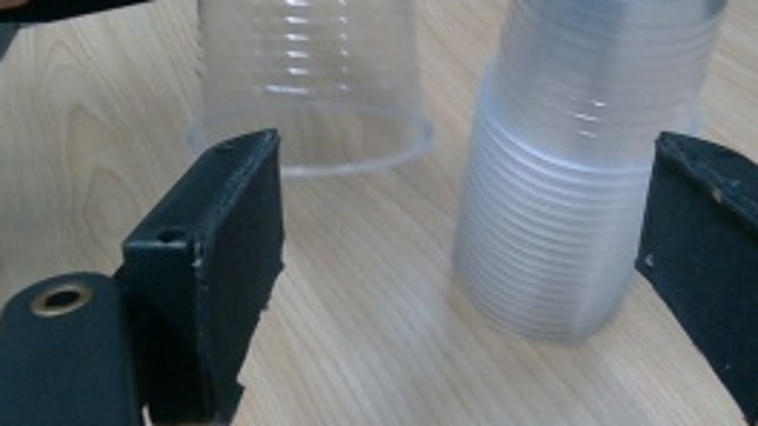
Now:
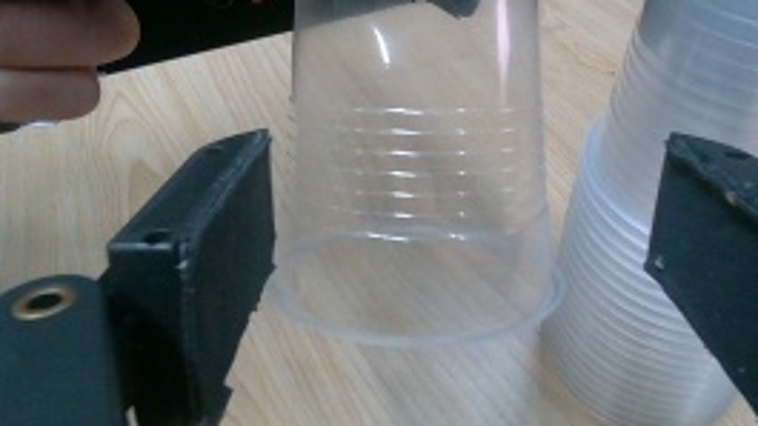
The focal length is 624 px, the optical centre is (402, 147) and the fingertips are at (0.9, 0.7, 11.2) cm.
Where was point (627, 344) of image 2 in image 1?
[523, 258]
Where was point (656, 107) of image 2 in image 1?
[536, 38]
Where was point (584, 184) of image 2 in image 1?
[484, 116]
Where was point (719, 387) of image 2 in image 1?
[602, 295]
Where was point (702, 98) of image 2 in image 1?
[573, 28]
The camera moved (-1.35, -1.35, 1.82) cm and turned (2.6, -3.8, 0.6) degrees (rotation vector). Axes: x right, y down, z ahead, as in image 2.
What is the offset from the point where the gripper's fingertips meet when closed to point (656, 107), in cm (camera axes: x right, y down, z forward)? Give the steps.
Same point in image 1: (536, 38)
Lens distortion: small
Without the rotation = (536, 38) rotated by (-2.6, 3.8, -0.6) degrees = (578, 64)
Shift in x = 578 − 656 = -78 px
Pixels from centre = 578 − 402 = 176 px
Depth = (focal length × move right − pixels from centre × move ahead) ÷ shift = (624 × (-1.35) − 176 × 1.82) ÷ (-78) = (-842.4 − 320.32) ÷ (-78) = -1162.72 ÷ (-78) = 14.9 cm
Right of the camera = (x − centre x) × depth ÷ focal length = (656 − 402) × 14.9 ÷ 624 = 6.1 cm
Down from the camera = (y − centre y) × depth ÷ focal length = (107 − 147) × 14.9 ÷ 624 = -1.0 cm
Offset = (right, down, depth) − fingertips = (6.1, -1.0, 14.9) − (0.9, 0.7, 11.2) = (5.2, -1.7, 3.7) cm
Between the fingers? no
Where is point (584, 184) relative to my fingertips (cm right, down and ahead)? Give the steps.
Same point in image 1: (484, 116)
Lens distortion: small
Without the rotation = (484, 116) rotated by (-2.6, 3.8, -0.6) degrees = (526, 143)
Shift in x = 526 − 584 = -58 px
Pixels from centre = 526 − 402 = 124 px
Depth = (focal length × move right − pixels from centre × move ahead) ÷ shift = (624 × (-1.35) − 124 × 1.82) ÷ (-58) = (-842.4 − 225.68) ÷ (-58) = -1068.08 ÷ (-58) = 18.4 cm
Right of the camera = (x − centre x) × depth ÷ focal length = (584 − 402) × 18.4 ÷ 624 = 5.4 cm
Down from the camera = (y − centre y) × depth ÷ focal length = (184 − 147) × 18.4 ÷ 624 = 1.1 cm
Offset = (right, down, depth) − fingertips = (5.4, 1.1, 18.4) − (0.9, 0.7, 11.2) = (4.5, 0.4, 7.2) cm
Between the fingers? no
